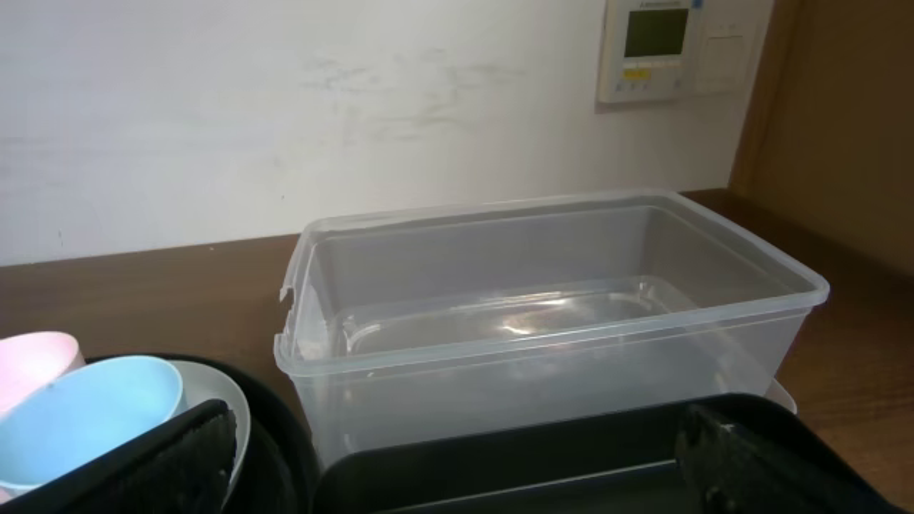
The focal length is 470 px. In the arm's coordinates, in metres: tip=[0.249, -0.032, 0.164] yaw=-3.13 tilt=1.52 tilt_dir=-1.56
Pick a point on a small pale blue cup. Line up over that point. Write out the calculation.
Small pale blue cup: pixel (116, 399)
Spot straight below the gripper: below the image
Error right in the image ≈ -0.184 m
Error up in the image ≈ 0.111 m
Image right, in the arm's axes = (cos(yaw), sin(yaw)) = (cos(-3.13), sin(-3.13)) = (-1.000, -0.012)
Image up, in the arm's axes = (-sin(yaw), cos(yaw)) = (0.012, -1.000)
Move = error right × image right + error up × image up = -0.184 × (-1.000, -0.012) + 0.111 × (0.012, -1.000) = (0.185, -0.109) m
Goal = tip + move = (0.249, -0.032) + (0.185, -0.109) = (0.434, -0.141) m
Distance to move = √(0.185² + (-0.109)²) = 0.215 m
Lined up before the move (within 0.02 m)? 0.215 ≥ 0.02, so no
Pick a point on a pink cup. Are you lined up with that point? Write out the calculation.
Pink cup: pixel (39, 356)
Spot straight below the gripper: below the image
Error right in the image ≈ -0.242 m
Error up in the image ≈ 0.137 m
Image right, in the arm's axes = (cos(yaw), sin(yaw)) = (cos(-3.13), sin(-3.13)) = (-1.000, -0.012)
Image up, in the arm's axes = (-sin(yaw), cos(yaw)) = (0.012, -1.000)
Move = error right × image right + error up × image up = -0.242 × (-1.000, -0.012) + 0.137 × (0.012, -1.000) = (0.244, -0.134) m
Goal = tip + move = (0.249, -0.032) + (0.244, -0.134) = (0.493, -0.166) m
Distance to move = √(0.244² + (-0.134)²) = 0.278 m
Lined up (within 0.02 m)? 0.278 ≥ 0.02, so no
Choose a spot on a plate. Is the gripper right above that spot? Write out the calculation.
Plate: pixel (207, 383)
Spot straight below the gripper: below the image
Error right in the image ≈ -0.183 m
Error up in the image ≈ 0.179 m
Image right, in the arm's axes = (cos(yaw), sin(yaw)) = (cos(-3.13), sin(-3.13)) = (-1.000, -0.012)
Image up, in the arm's axes = (-sin(yaw), cos(yaw)) = (0.012, -1.000)
Move = error right × image right + error up × image up = -0.183 × (-1.000, -0.012) + 0.179 × (0.012, -1.000) = (0.185, -0.177) m
Goal = tip + move = (0.249, -0.032) + (0.185, -0.177) = (0.434, -0.209) m
Distance to move = √(0.185² + (-0.177)²) = 0.256 m
Lined up (within 0.02 m)? 0.256 ≥ 0.02, so no
